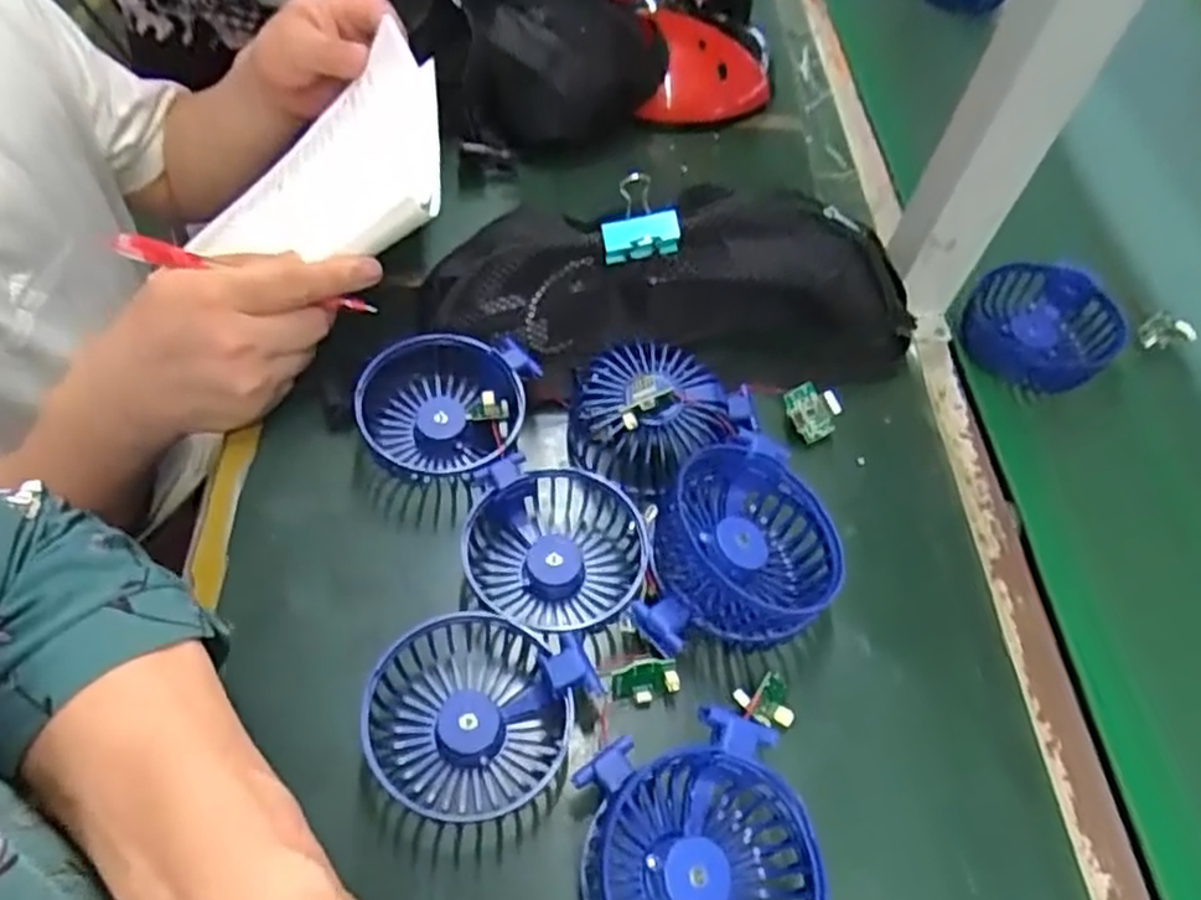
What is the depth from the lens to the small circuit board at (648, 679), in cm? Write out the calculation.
Edges: (609, 690), (678, 672)
Real span across the view ≈ 3.3 cm
Apparent span = √((678 - 609)² + (690 - 672)²) = 71 px
Focal length ≈ 810 px
Depth = focal length · real span / apparent span = 810 · 3.3 / 71 = 37.6 cm
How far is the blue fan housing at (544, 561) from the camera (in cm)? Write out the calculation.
Edges: (460, 550), (650, 550)
Real span across the view ≈ 9.6 cm
Apparent span = 650 - 460 = 190 px
Depth = focal length · real span / apparent span = 810 · 9.6 / 190 = 40.9 cm
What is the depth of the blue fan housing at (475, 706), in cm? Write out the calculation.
Edges: (359, 718), (573, 718)
Real span across the view ≈ 9.6 cm
Apparent span = 573 - 359 = 214 px
Depth = focal length · real span / apparent span = 810 · 9.6 / 214 = 36.3 cm
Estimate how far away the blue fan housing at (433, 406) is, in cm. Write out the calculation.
Edges: (352, 405), (526, 405)
Real span across the view ≈ 9.8 cm
Apparent span = 526 - 352 = 174 px
Depth = focal length · real span / apparent span = 810 · 9.8 / 174 = 45.6 cm
